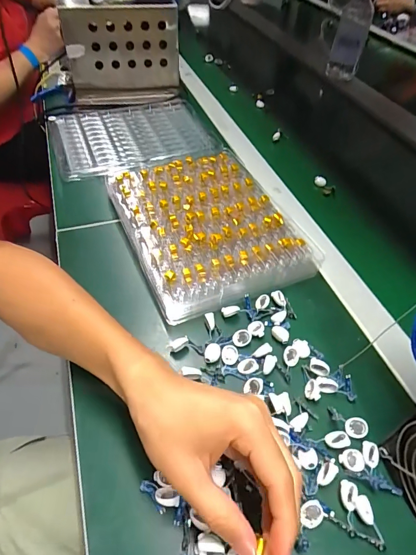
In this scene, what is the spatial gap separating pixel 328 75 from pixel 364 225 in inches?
30.46

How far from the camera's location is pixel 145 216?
1.535 ft

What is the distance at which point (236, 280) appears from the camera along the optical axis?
0.400 meters

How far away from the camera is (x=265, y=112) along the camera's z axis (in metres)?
0.820

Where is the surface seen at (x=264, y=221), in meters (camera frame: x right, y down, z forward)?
(0.070, -0.070, 0.455)

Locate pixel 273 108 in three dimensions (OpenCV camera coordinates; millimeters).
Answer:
(147, -381, 827)

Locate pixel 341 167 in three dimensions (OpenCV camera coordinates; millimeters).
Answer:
(478, -394, 1306)

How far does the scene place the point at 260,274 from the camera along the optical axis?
1.339 feet

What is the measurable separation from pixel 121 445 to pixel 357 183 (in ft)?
4.334

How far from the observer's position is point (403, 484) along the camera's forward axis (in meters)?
0.281

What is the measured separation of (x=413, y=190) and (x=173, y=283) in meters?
1.302

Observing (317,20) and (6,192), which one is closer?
(6,192)

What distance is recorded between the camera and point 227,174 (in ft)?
1.694

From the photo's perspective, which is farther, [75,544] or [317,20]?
[317,20]

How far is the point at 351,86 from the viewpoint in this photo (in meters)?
0.890

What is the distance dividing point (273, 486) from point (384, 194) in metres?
1.415

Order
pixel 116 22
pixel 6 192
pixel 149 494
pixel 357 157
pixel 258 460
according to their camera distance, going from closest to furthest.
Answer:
pixel 258 460
pixel 149 494
pixel 6 192
pixel 116 22
pixel 357 157

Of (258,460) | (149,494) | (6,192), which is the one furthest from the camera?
(6,192)

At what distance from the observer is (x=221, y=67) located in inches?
36.13

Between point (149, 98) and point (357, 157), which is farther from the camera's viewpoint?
point (357, 157)

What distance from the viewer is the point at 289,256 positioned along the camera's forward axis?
16.59 inches

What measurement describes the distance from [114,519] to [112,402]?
8.6cm

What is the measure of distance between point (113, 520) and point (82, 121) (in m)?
0.620
